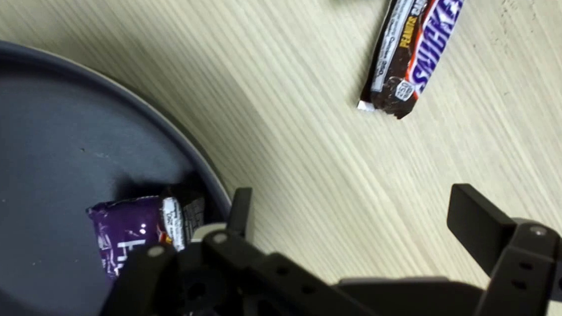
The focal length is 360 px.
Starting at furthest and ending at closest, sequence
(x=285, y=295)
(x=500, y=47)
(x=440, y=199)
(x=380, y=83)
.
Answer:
(x=440, y=199) → (x=500, y=47) → (x=380, y=83) → (x=285, y=295)

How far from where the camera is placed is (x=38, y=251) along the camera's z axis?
0.27m

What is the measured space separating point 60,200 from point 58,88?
0.260ft

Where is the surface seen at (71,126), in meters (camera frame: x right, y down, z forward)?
(-0.138, -0.021, 0.241)

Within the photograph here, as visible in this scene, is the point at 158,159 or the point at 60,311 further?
the point at 60,311

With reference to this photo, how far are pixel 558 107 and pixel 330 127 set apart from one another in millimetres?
166

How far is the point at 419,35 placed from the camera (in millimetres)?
223

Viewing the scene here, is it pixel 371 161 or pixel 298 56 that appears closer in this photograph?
pixel 298 56

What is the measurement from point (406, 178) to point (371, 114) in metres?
0.06

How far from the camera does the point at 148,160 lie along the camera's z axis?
251 millimetres

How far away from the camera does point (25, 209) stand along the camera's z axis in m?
0.26

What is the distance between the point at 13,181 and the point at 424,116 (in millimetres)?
289

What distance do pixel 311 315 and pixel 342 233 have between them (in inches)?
8.27

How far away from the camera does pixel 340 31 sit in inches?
9.34

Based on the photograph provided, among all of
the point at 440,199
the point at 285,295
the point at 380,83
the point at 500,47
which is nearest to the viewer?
the point at 285,295

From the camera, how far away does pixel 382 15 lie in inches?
9.29

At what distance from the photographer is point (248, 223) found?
5.10 inches

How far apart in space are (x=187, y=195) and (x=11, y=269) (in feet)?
0.50

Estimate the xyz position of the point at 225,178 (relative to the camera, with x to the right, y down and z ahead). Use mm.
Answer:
(-40, 15, 262)

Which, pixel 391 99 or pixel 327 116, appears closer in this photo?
pixel 391 99

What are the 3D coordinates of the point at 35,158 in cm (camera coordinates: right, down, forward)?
(-16.6, 0.1, 24.6)

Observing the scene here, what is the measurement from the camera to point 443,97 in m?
0.25

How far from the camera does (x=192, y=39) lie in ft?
0.77
